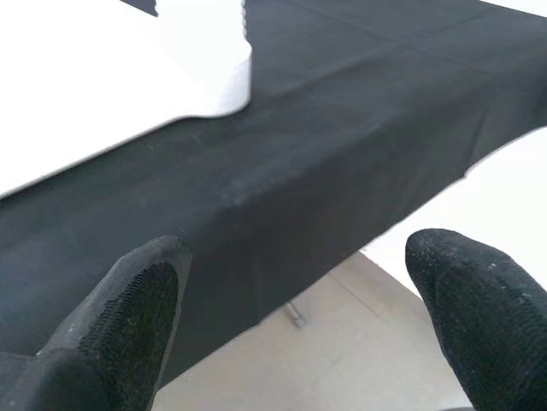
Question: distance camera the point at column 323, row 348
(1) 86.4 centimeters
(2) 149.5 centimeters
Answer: (1) 86.4 centimeters

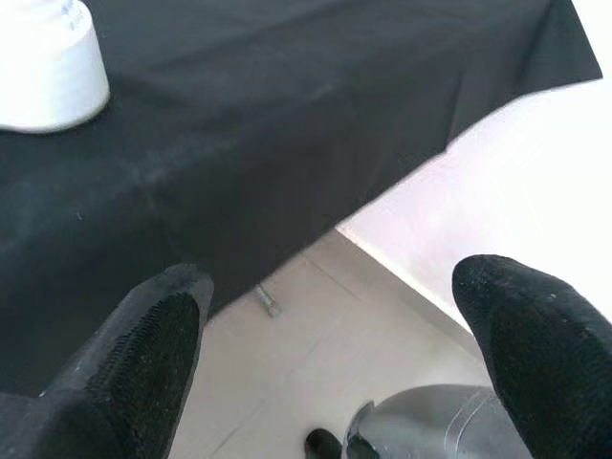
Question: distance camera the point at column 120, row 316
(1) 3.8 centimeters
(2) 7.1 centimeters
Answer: (2) 7.1 centimeters

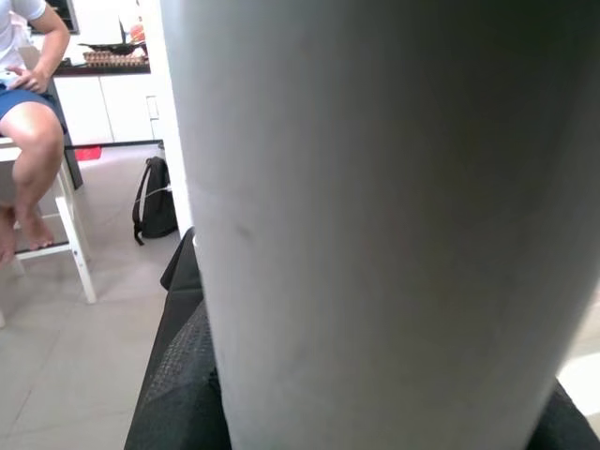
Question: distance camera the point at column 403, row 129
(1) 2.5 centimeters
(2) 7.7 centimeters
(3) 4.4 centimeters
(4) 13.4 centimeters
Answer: (3) 4.4 centimeters

